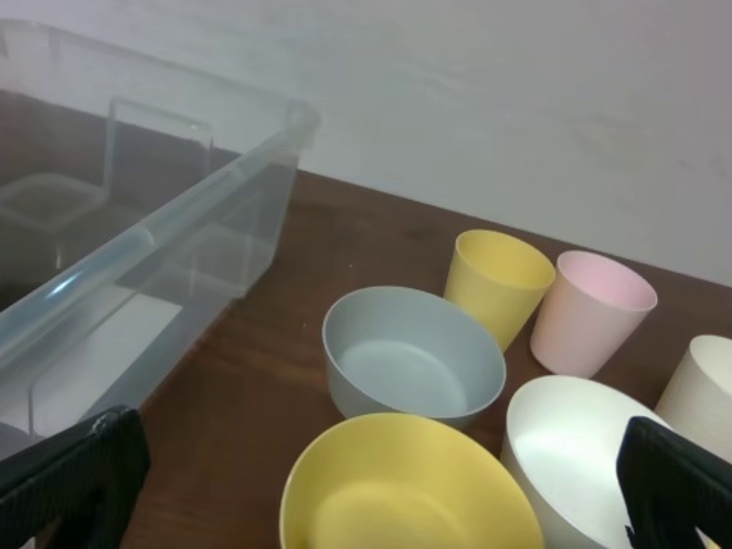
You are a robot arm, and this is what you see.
Which way do you shift the gripper sideways to narrow the gap between it and the yellow cup seen at (482, 288)?
Right

In camera-relative terms, what left/right, up/down and forward/back movement carries the yellow bowl seen at (398, 485) to the position of the yellow cup seen at (482, 288)? Roughly is fine.
2 inches to the right; 4 inches up; 3 inches forward

In the camera image, which side of the hand is the pink cup seen at (598, 304) on: right or left?
Right

Someone wants to drag the pink cup seen at (598, 304) to the pale grey bowl seen at (415, 365). Do they drag it right or left in the picture?
Left

